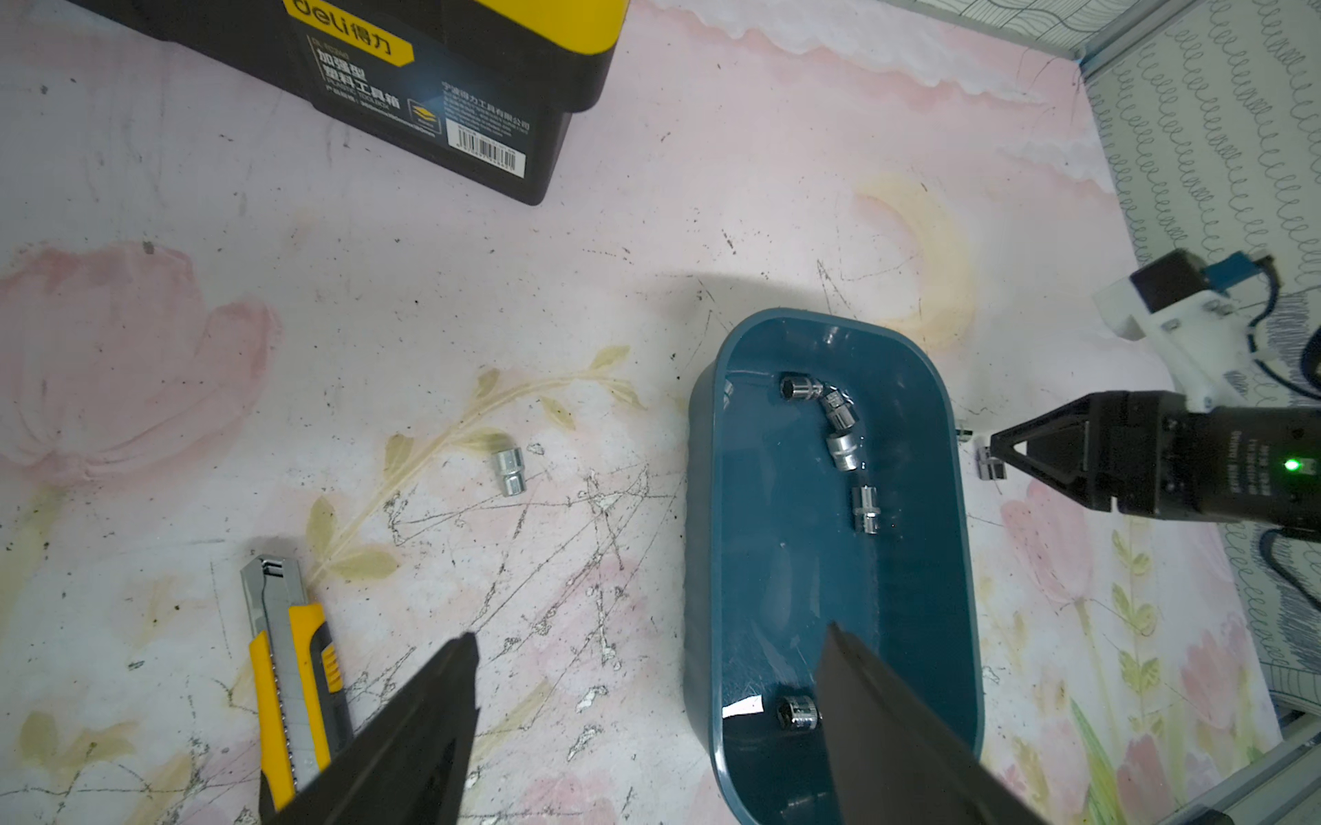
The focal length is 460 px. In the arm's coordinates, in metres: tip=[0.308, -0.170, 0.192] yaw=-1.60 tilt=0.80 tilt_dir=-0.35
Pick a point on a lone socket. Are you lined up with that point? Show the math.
Lone socket: at (797, 711)
Going straight down, the gripper lands at: (551, 588)
Error right in the image ~ 0.142 m
Error up in the image ~ -0.065 m
Image right, in the arm's axes = (cos(yaw), sin(yaw)) = (cos(-1.60), sin(-1.60)) = (-0.029, -1.000)
Image up, in the arm's axes = (-sin(yaw), cos(yaw)) = (1.000, -0.029)
Move = error right * image right + error up * image up = 0.142 * (-0.029, -1.000) + (-0.065) * (1.000, -0.029) = (-0.069, -0.140) m
Goal = tip + move = (0.308, -0.170) + (-0.069, -0.140) = (0.239, -0.310) m
Distance to move = sqrt((-0.069)**2 + (-0.140)**2) = 0.156 m
Lined up (within 0.02 m)? 0.156 >= 0.02, so no
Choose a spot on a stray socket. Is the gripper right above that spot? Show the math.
Stray socket: at (508, 472)
Going straight down, the gripper lands at: (551, 588)
Error right in the image ~ -0.028 m
Error up in the image ~ 0.056 m
Image right, in the arm's axes = (cos(yaw), sin(yaw)) = (cos(-1.60), sin(-1.60)) = (-0.029, -1.000)
Image up, in the arm's axes = (-sin(yaw), cos(yaw)) = (1.000, -0.029)
Move = error right * image right + error up * image up = -0.028 * (-0.029, -1.000) + 0.056 * (1.000, -0.029) = (0.057, 0.026) m
Goal = tip + move = (0.308, -0.170) + (0.057, 0.026) = (0.365, -0.144) m
Distance to move = sqrt(0.057**2 + 0.026**2) = 0.063 m
Lined up (within 0.02 m)? 0.063 >= 0.02, so no
